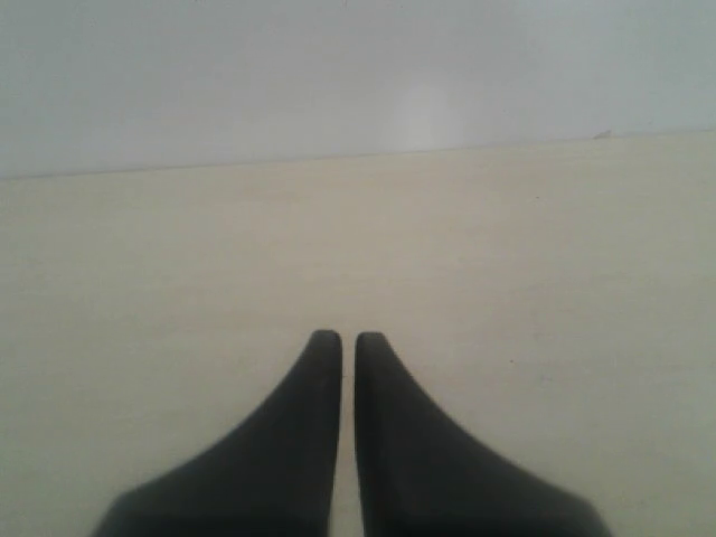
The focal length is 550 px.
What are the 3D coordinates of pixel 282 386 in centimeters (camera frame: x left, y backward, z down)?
(1.2, -8.8, 2.3)

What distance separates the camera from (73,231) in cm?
55.1

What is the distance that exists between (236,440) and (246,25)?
548mm

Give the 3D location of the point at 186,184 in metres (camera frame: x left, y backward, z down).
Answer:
(0.194, -0.630, -0.068)

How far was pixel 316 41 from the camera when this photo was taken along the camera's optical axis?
22.45 inches

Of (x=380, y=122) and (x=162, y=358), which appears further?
(x=380, y=122)

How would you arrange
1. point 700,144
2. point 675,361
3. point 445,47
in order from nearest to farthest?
point 675,361
point 445,47
point 700,144

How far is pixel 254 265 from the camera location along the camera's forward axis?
489mm

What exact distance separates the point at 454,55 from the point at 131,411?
46.7 centimetres

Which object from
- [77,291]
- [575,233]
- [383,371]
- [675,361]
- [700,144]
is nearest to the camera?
[383,371]

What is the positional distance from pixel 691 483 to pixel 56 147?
2.111ft

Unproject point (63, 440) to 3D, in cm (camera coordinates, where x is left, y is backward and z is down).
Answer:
(17.8, -33.8, 12.0)

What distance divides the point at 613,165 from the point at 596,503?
0.45 metres

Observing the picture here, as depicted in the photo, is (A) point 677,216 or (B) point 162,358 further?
(A) point 677,216

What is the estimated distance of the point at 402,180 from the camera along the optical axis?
62.2cm

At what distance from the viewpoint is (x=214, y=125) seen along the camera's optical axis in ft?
2.02

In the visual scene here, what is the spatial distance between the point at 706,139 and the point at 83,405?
73.9 cm

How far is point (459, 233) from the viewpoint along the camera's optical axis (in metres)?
0.52

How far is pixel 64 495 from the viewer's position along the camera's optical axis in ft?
1.01

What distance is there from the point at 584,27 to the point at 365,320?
416mm

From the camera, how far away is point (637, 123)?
68.2cm

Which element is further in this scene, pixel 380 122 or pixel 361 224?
pixel 380 122

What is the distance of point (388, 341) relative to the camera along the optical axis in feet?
1.31
